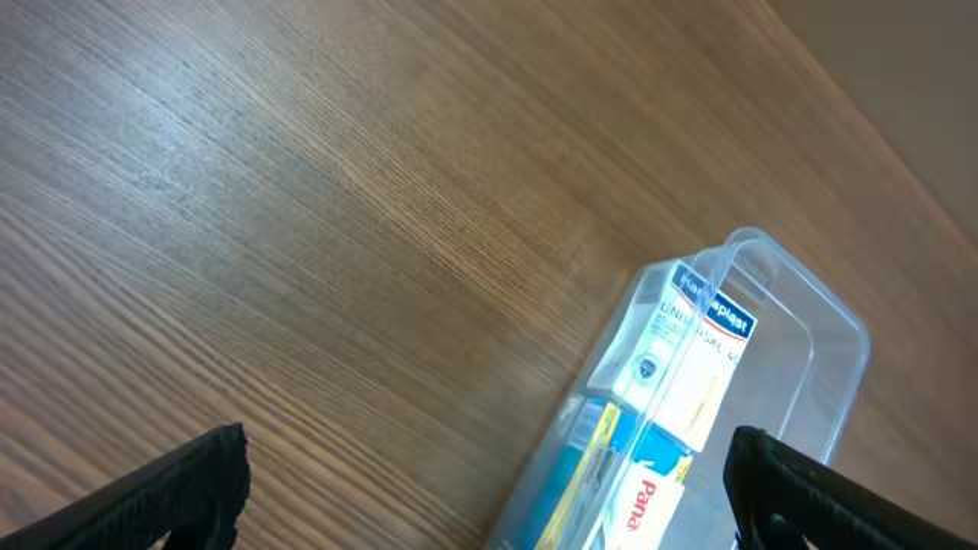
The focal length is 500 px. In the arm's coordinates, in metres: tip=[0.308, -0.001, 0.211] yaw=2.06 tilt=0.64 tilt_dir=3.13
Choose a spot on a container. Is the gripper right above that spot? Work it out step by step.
Container: pixel (799, 365)
Going straight down, the gripper lands at: (365, 364)
Error right in the picture ≈ 0.297 m
Error up in the picture ≈ -0.003 m
Picture right, in the arm's axes = (cos(yaw), sin(yaw)) = (cos(2.06), sin(2.06)) = (-0.470, 0.883)
Picture up, in the arm's axes = (-sin(yaw), cos(yaw)) = (-0.883, -0.470)
Move = error right · picture right + error up · picture up = 0.297 · (-0.470, 0.883) + (-0.003) · (-0.883, -0.470) = (-0.137, 0.264) m
New position = tip + move = (0.308, -0.001) + (-0.137, 0.264) = (0.171, 0.263) m
Distance to move = √((-0.137)² + 0.264²) = 0.297 m
Lined up (within 0.02 m)? 0.297 ≥ 0.02, so no
